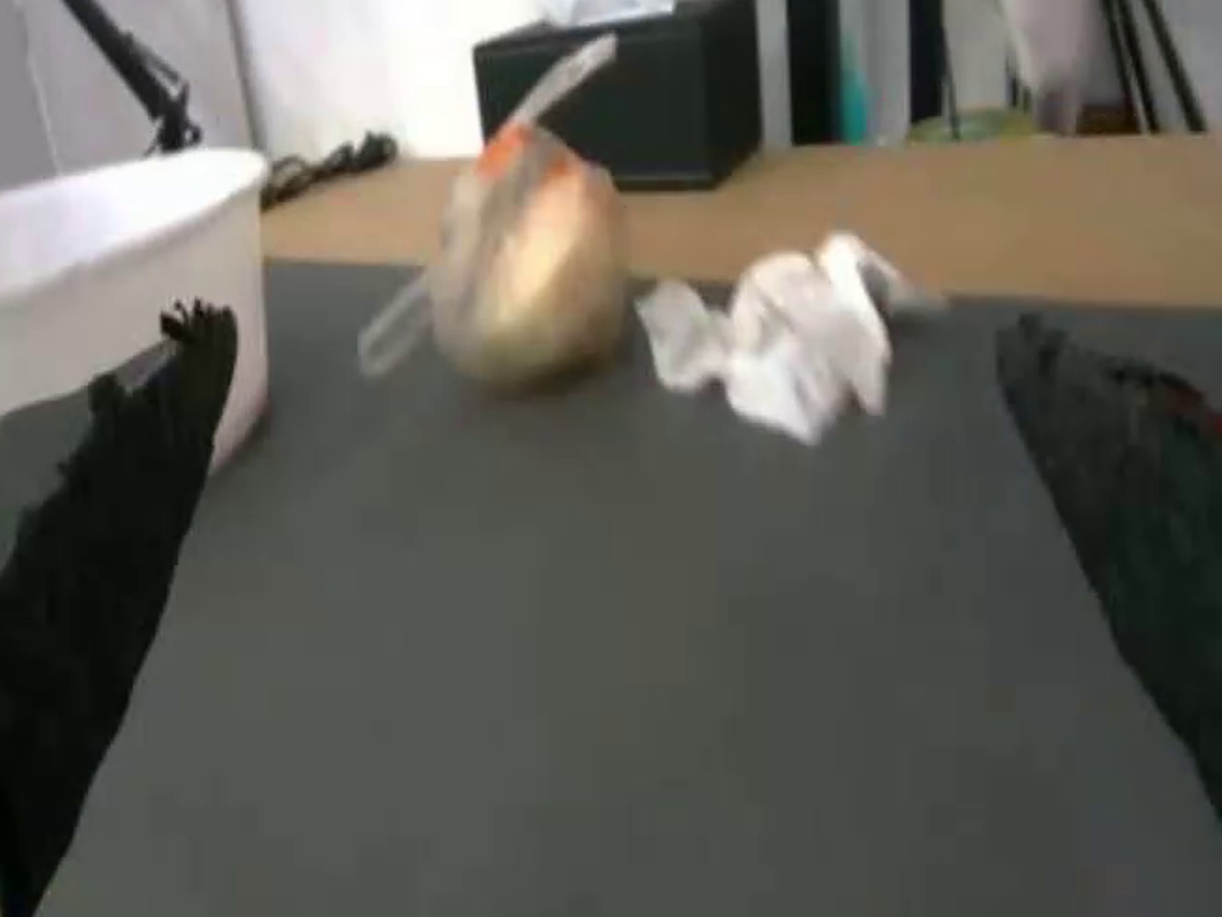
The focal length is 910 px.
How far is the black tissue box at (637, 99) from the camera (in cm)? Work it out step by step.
Real size ≈ 22.6 cm
Edge pixels: (481, 118), (758, 86)
Size in pixels = √((758 - 481)² + (118 - 86)²) = 279 px
Depth = focal length × real size / size in pixels = 910 × 22.6 / 279 = 73.7 cm
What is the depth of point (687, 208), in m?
0.65
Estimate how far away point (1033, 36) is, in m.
0.19
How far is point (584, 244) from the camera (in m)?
0.41
